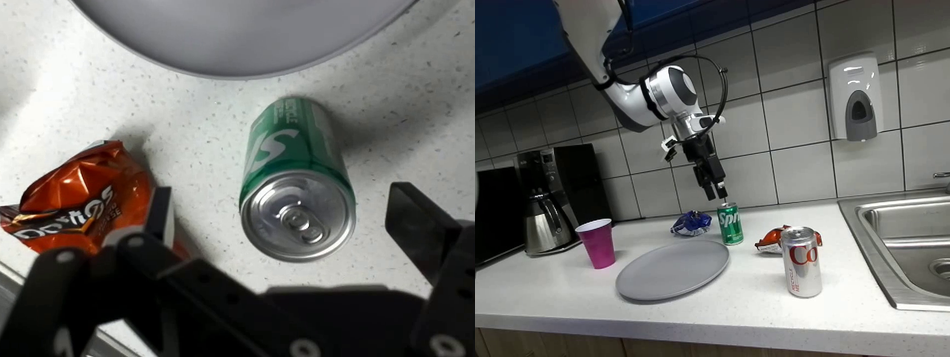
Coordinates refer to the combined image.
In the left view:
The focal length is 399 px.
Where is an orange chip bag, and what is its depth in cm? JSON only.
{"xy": [81, 198], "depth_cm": 27.5}
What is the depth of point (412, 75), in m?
0.25
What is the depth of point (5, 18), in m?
0.28
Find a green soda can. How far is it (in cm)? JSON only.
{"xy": [298, 180], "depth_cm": 18.4}
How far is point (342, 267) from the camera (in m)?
0.33
